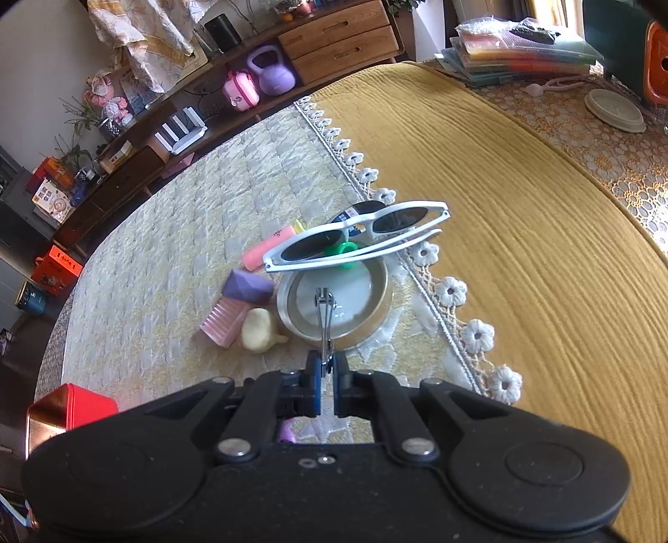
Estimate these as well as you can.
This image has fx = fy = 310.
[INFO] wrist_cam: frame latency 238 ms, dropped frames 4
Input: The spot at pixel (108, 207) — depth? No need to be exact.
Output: 1524 mm
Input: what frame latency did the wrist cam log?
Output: 238 ms
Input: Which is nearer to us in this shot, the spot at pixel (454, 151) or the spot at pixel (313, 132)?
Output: The spot at pixel (454, 151)
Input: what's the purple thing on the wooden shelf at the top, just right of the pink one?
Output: It's a purple kettlebell.
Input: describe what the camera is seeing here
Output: A gripper is over a cloth-covered table with white sunglasses, a round tin and a few small colourful items, with wooden shelving and household clutter behind.
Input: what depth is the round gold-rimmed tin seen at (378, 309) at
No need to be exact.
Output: 182 mm
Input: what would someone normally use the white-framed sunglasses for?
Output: They're worn to shield the eyes from bright sunlight.
